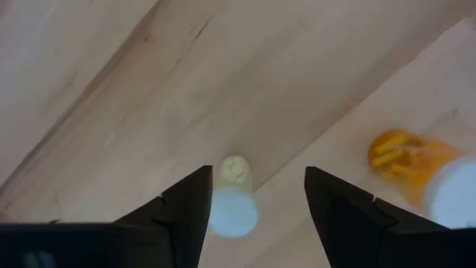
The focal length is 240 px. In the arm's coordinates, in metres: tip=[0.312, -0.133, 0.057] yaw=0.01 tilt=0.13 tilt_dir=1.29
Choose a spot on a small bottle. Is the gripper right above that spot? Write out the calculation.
Small bottle: at (428, 168)
Where the gripper would land: (250, 139)
Gap right in the picture ≈ 0.089 m
Gap up in the picture ≈ -0.002 m
Picture right, in the arm's axes = (cos(yaw), sin(yaw)) = (cos(0.01), sin(0.01)) = (1.000, 0.010)
Picture up, in the arm's axes = (-sin(yaw), cos(yaw)) = (-0.010, 1.000)
Move = gap right × picture right + gap up × picture up = 0.089 × (1.000, 0.010) + (-0.002) × (-0.010, 1.000) = (0.089, -0.001) m
Target = tip + move = (0.312, -0.133) + (0.089, -0.001) = (0.401, -0.134) m
Length of the move = √(0.089² + (-0.001)²) = 0.089 m
Lined up (within 0.02 m)? 0.089 ≥ 0.02, so no
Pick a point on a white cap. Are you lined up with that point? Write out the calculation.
White cap: at (450, 194)
Where the gripper would land: (250, 139)
Gap right in the picture ≈ 0.095 m
Gap up in the picture ≈ -0.013 m
Picture right, in the arm's axes = (cos(yaw), sin(yaw)) = (cos(0.01), sin(0.01)) = (1.000, 0.010)
Picture up, in the arm's axes = (-sin(yaw), cos(yaw)) = (-0.010, 1.000)
Move = gap right × picture right + gap up × picture up = 0.095 × (1.000, 0.010) + (-0.013) × (-0.010, 1.000) = (0.095, -0.012) m
Target = tip + move = (0.312, -0.133) + (0.095, -0.012) = (0.407, -0.145) m
Length of the move = √(0.095² + (-0.012)²) = 0.096 m
Lined up (within 0.02 m)? 0.096 ≥ 0.02, so no
